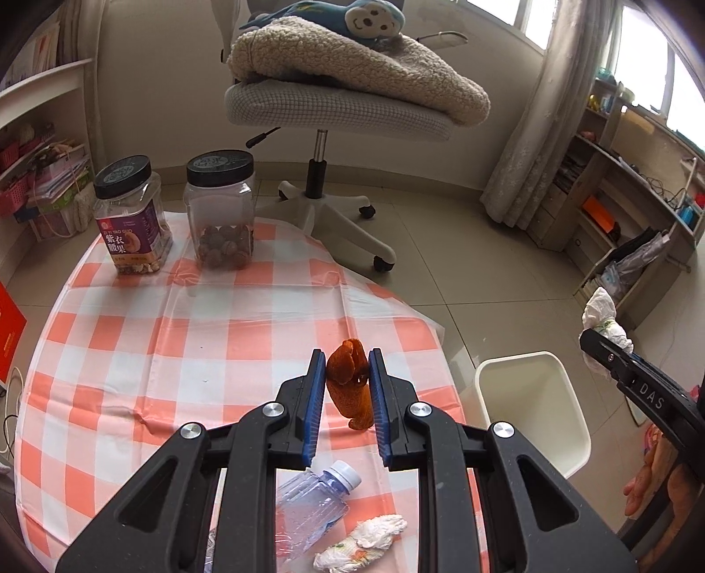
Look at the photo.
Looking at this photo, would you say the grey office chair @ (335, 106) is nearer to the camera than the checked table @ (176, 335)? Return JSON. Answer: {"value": false}
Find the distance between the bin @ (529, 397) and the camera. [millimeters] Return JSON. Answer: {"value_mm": 416}
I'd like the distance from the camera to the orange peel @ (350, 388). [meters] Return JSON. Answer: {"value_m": 0.111}
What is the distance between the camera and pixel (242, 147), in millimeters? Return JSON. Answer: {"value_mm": 1028}
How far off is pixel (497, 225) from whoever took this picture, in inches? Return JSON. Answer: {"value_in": 51.4}
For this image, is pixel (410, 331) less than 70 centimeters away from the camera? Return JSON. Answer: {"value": true}
